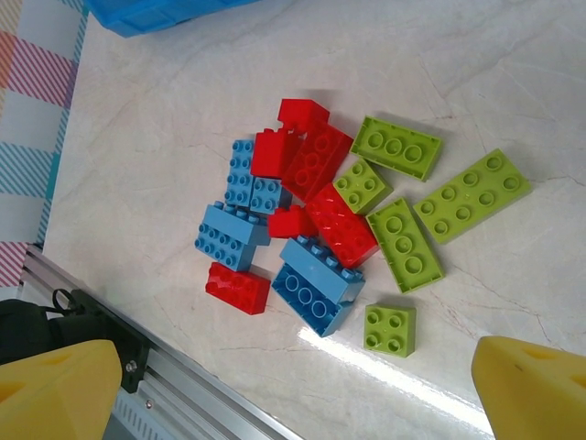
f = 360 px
After releasing the narrower lime brick at (363, 188), which way in the camera image should the wrist move to get to the lime green brick at (491, 183), left or right?
right
If one arm comes in from the left edge of the photo and another from the right, which arm is farther from the lime green brick at (491, 183), left or right?
left
